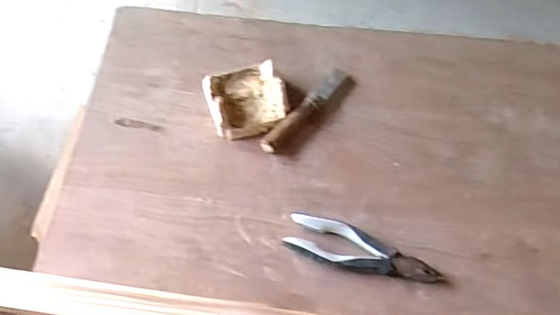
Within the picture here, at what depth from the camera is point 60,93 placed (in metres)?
1.61

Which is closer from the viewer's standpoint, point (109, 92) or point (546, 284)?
point (546, 284)

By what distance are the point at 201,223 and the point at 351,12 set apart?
1.36 metres

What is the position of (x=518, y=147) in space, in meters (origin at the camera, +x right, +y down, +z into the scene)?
(0.347, -0.014, 0.728)

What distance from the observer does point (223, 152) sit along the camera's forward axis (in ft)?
2.37

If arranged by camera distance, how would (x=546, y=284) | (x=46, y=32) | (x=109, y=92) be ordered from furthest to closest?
1. (x=46, y=32)
2. (x=109, y=92)
3. (x=546, y=284)

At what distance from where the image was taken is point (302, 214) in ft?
2.17

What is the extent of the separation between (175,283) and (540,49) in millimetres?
652

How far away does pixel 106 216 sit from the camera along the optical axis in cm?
67.6

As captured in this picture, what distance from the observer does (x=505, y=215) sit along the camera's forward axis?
68.4 cm

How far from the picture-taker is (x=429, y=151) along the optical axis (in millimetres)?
727

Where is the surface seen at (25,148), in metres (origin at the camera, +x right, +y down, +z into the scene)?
(-0.785, -0.028, 1.544)

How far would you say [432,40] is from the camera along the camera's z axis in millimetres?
812

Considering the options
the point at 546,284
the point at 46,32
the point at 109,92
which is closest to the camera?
the point at 546,284

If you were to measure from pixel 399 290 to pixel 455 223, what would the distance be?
0.12 meters

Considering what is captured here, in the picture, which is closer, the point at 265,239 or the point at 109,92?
the point at 265,239

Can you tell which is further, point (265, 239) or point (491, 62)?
point (491, 62)

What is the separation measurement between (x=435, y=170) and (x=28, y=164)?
129.0cm

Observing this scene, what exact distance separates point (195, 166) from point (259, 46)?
0.760 ft

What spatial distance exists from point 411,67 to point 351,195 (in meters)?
0.24

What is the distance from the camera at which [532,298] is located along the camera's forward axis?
0.62 meters

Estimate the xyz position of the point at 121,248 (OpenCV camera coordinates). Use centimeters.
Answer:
(-20.8, 12.0, 65.8)

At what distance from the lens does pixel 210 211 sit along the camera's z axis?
68.1 centimetres
